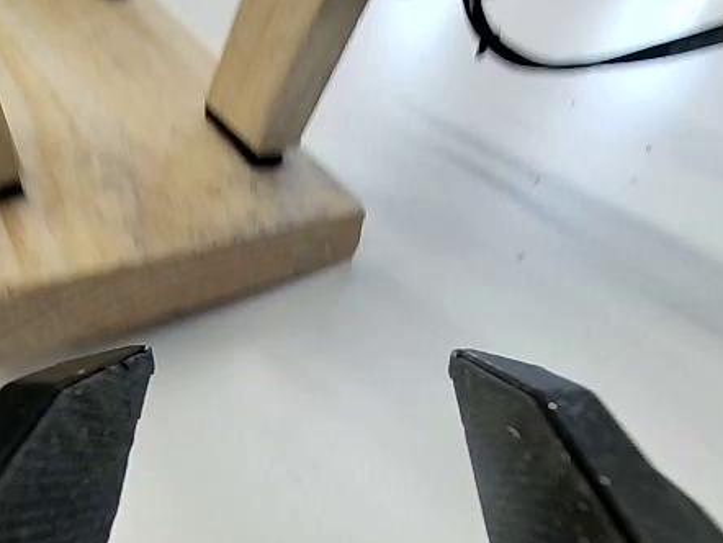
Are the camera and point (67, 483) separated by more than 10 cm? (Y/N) N
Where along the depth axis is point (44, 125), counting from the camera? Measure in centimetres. 16.4 cm
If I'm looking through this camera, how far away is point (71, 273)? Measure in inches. 4.9 in
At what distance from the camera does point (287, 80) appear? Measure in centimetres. 17.1 cm
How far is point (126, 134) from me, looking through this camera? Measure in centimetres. 17.4 cm
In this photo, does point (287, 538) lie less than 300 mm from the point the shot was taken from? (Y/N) Y
